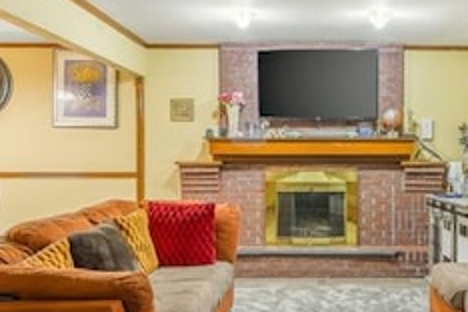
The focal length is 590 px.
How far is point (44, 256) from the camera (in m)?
2.646
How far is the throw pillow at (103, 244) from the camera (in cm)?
292.2
